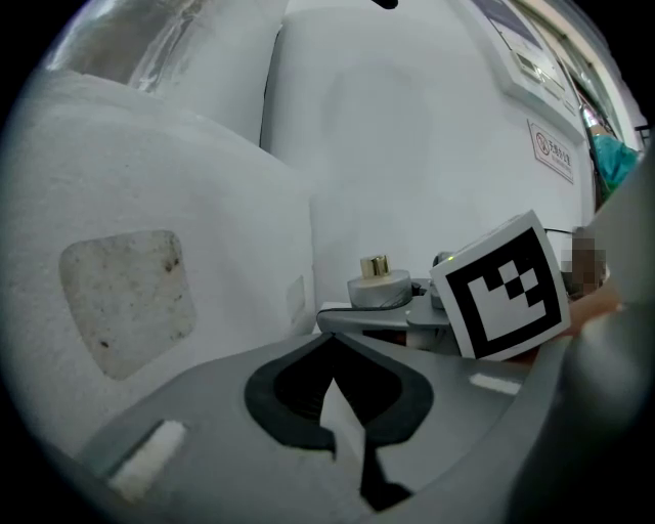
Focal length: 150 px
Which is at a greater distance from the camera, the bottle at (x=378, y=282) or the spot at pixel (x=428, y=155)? the spot at pixel (x=428, y=155)
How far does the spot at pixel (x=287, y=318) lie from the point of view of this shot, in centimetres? about 18.7 cm
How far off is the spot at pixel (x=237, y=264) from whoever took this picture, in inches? about 4.2 in
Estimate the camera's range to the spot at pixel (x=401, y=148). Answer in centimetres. about 21.8 cm
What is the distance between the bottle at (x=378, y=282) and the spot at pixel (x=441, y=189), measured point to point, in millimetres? about 227 mm
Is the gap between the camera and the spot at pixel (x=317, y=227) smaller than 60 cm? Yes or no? yes
